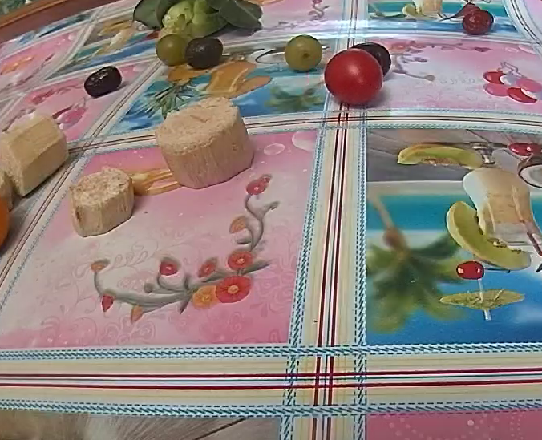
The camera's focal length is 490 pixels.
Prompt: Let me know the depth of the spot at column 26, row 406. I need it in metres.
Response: 0.140 m.

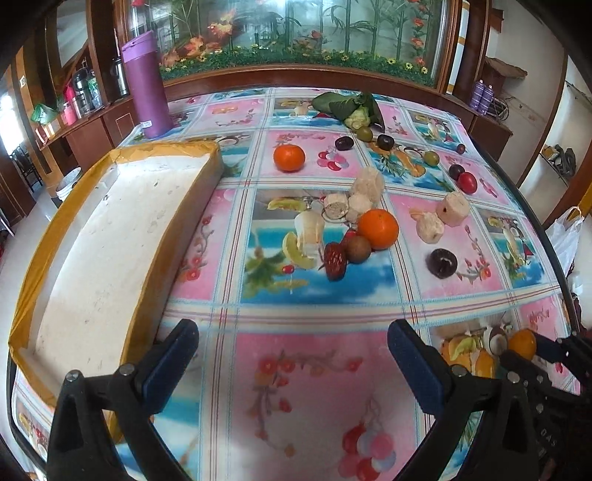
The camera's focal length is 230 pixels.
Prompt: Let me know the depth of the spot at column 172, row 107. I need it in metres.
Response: 0.407 m.

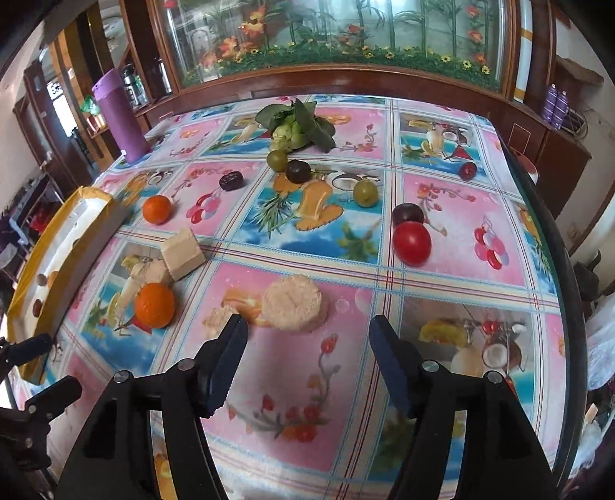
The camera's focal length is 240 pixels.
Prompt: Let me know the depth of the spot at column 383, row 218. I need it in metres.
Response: 0.198 m.

